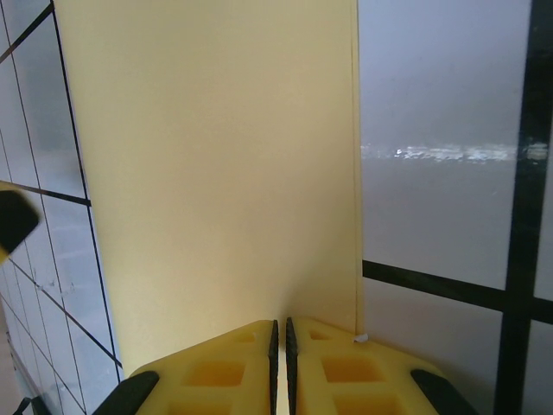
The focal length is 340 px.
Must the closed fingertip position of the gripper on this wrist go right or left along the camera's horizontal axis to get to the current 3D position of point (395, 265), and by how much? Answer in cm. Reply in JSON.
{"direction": "right", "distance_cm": 2.3}

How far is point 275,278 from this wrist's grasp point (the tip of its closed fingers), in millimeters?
16

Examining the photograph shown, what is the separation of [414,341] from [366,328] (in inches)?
0.42

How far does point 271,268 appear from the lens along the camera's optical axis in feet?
0.308

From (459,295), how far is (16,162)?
350 mm

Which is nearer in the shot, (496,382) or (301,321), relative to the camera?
(496,382)

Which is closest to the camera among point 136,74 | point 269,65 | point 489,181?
point 489,181

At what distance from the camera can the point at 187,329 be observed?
135 millimetres

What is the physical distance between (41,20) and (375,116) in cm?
20.6

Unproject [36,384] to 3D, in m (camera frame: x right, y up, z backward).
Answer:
(-0.340, -0.246, -0.480)

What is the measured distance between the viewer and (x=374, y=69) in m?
0.064

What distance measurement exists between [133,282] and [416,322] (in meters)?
0.135

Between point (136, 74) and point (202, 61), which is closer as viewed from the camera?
point (202, 61)

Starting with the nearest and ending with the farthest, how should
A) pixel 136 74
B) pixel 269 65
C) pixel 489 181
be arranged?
pixel 489 181 → pixel 269 65 → pixel 136 74

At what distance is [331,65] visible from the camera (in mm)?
69

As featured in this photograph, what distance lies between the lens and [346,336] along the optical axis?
77mm

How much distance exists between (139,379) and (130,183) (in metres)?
0.100

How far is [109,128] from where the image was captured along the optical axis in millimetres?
148

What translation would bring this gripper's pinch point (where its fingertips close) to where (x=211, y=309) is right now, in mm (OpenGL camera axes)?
(-25, 0, -27)

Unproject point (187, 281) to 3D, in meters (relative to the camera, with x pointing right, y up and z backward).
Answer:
(-0.033, -0.026, -0.127)

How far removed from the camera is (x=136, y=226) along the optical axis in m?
0.149

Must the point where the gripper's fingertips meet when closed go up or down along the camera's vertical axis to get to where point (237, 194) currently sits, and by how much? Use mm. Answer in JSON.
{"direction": "up", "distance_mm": 39}

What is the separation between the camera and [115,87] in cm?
13.6

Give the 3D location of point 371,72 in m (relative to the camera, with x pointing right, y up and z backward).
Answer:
(0.018, 0.026, -0.065)

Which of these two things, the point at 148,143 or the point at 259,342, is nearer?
the point at 259,342

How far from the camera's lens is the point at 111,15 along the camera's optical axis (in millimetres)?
127

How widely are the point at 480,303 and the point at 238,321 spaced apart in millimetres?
72
